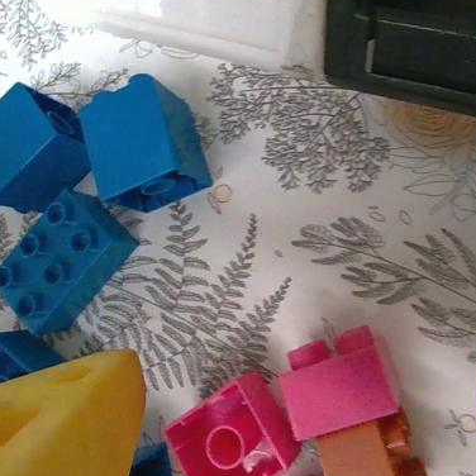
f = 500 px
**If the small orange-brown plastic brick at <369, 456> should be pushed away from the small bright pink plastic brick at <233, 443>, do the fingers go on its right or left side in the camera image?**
Left.

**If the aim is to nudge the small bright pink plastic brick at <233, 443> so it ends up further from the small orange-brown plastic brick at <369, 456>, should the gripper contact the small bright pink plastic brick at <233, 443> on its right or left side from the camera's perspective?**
Right.

